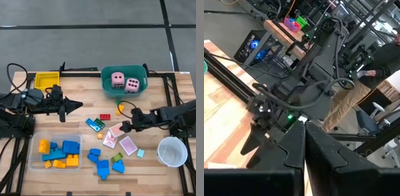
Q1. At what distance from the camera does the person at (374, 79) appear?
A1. 218cm

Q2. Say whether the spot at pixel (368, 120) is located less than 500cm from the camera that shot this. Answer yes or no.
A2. yes

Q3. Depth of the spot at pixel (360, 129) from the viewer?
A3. 279cm

